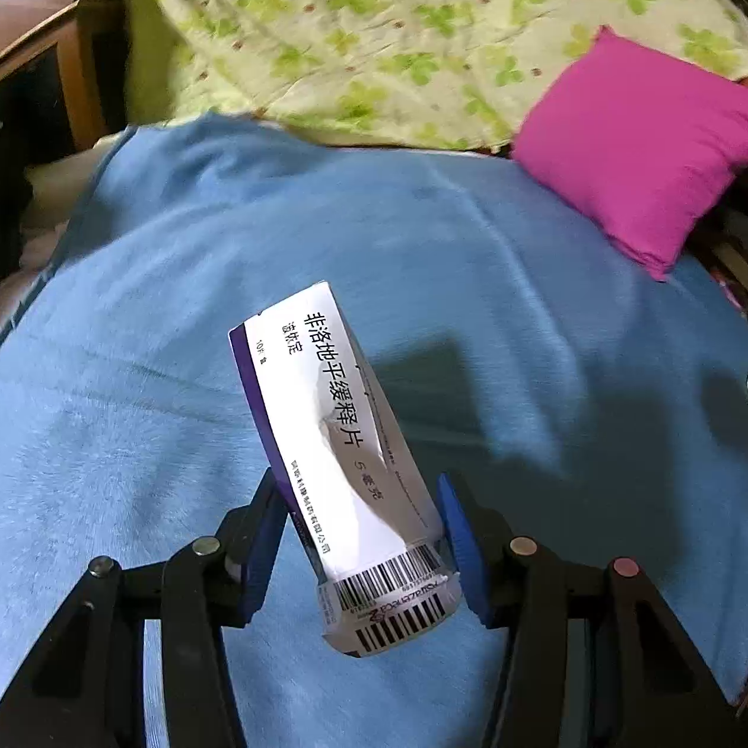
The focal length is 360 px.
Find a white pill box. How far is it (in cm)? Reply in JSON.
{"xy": [337, 452], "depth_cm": 10.1}
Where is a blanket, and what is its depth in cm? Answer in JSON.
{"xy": [135, 392], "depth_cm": 20.2}
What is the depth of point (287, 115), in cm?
49.8
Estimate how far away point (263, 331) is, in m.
0.127
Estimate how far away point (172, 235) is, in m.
0.323
